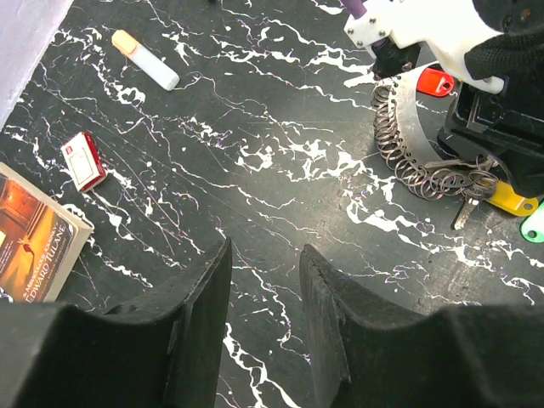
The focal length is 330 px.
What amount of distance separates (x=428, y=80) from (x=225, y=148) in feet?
0.72

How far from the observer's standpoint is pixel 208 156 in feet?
1.25

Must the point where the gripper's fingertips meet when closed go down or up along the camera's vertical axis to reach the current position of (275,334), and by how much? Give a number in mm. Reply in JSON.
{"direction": "down", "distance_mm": 109}

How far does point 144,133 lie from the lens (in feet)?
1.34

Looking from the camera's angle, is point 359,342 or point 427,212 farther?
point 427,212

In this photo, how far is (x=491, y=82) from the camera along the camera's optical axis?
0.558 feet

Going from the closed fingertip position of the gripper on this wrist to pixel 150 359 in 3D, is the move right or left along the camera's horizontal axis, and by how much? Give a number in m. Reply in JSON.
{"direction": "left", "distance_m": 0.017}

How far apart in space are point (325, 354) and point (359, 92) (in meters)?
0.31

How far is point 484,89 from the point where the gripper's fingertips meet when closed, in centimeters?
14.4

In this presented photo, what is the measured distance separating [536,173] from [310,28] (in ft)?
0.86

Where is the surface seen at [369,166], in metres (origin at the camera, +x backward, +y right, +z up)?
(-0.330, 0.103, 0.040)

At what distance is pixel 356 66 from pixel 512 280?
0.815 feet

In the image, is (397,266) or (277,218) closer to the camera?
(397,266)

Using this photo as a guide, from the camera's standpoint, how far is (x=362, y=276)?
318 mm

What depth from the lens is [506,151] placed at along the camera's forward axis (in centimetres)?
21.5

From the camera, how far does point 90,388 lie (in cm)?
3.9

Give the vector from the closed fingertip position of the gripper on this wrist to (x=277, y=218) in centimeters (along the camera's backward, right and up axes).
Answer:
(-19.9, 1.4, 0.6)

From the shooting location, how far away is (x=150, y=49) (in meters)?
0.42

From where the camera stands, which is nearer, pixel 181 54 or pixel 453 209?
pixel 453 209

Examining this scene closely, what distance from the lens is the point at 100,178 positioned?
412 mm

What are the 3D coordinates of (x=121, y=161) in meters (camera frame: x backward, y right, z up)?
(-0.413, -0.180, 0.056)

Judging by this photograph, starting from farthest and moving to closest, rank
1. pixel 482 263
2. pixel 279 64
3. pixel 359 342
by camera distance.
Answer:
pixel 279 64 → pixel 482 263 → pixel 359 342

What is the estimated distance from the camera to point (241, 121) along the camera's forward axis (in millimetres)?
375

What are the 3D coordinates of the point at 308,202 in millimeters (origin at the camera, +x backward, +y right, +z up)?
(-342, 44, 4)

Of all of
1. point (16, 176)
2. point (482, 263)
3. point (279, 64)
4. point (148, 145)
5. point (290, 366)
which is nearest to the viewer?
point (482, 263)

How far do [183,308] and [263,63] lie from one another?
0.35 metres
